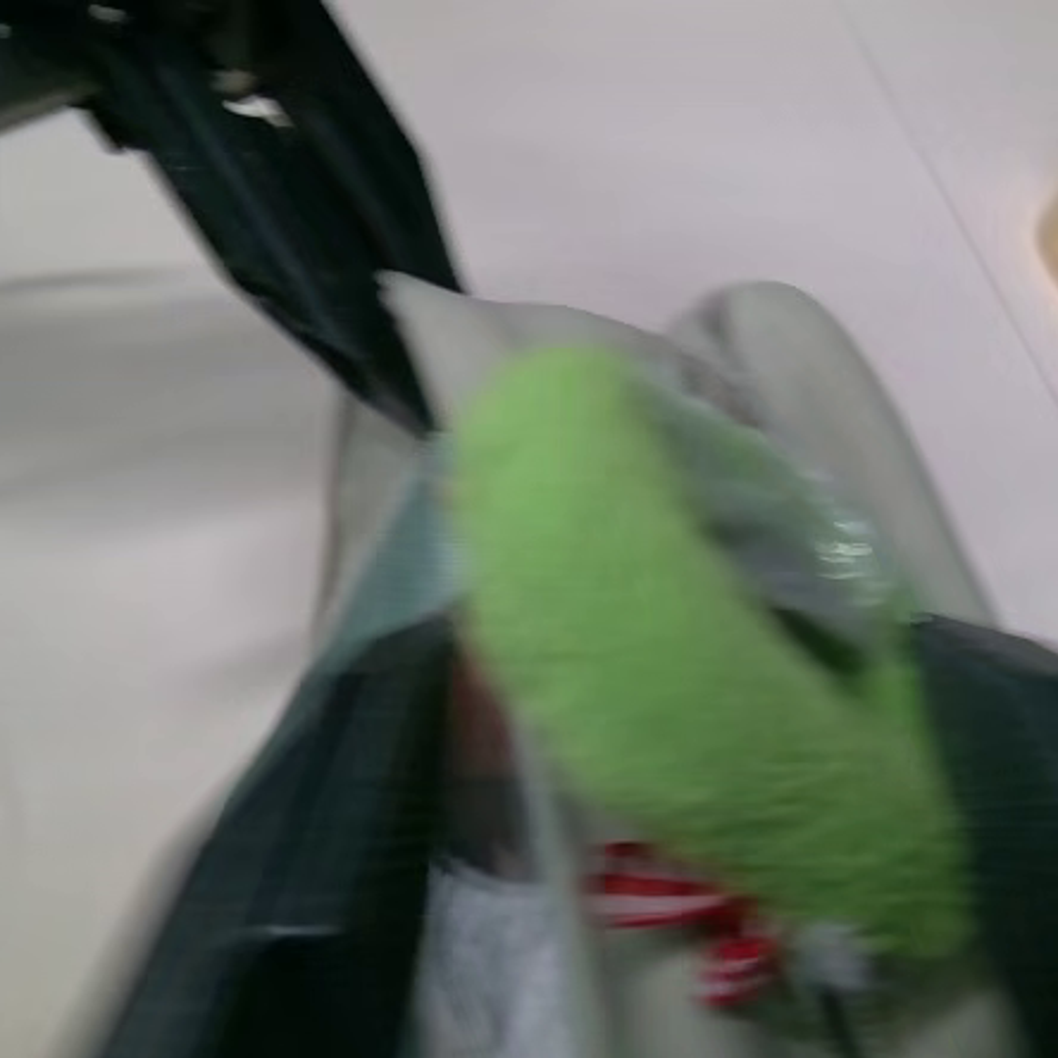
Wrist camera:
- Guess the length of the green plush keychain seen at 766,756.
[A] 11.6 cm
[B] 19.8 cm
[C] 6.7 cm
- C
